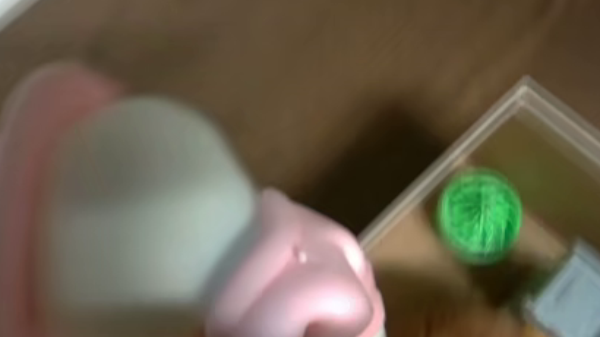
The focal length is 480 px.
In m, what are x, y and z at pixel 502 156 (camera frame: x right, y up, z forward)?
(0.125, 0.007, 0.305)

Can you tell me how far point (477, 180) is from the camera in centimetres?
31.3

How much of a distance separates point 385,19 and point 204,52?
0.480 feet

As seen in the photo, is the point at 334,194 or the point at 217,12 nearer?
the point at 334,194

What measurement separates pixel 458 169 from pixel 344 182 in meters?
0.08

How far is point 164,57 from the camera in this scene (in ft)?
1.23

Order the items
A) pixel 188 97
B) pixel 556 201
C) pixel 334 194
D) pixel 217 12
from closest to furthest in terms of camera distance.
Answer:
pixel 556 201
pixel 334 194
pixel 188 97
pixel 217 12

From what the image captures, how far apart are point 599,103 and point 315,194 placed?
219mm

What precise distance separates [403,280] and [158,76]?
0.24 metres

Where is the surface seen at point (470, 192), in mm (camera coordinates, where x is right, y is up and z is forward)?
(108, -16, 311)

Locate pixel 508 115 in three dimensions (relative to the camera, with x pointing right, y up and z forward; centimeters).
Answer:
(10.9, 2.8, 25.9)

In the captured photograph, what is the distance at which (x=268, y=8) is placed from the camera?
391mm

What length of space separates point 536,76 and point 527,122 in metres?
0.13

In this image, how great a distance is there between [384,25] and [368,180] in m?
0.13

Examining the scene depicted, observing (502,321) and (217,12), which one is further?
(217,12)

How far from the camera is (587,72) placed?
0.37 m

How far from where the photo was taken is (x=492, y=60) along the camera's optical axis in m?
0.38

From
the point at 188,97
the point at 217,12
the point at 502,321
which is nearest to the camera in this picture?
the point at 502,321

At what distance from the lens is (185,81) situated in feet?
1.21

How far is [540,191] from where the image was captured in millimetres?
301

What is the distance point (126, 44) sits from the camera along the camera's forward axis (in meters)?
0.38

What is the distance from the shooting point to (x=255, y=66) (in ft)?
1.23

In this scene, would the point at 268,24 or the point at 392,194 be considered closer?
the point at 392,194
